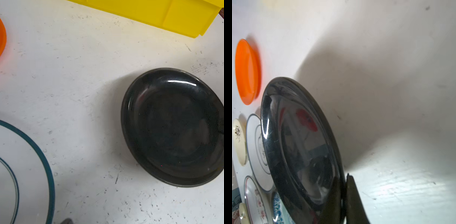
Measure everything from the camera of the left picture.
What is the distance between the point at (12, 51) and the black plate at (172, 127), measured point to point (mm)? 237
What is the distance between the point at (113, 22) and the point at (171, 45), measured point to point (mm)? 120
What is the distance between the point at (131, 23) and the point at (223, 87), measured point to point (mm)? 226
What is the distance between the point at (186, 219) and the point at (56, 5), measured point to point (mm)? 380
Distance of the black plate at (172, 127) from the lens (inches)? 9.8
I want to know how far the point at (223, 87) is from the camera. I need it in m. 0.345
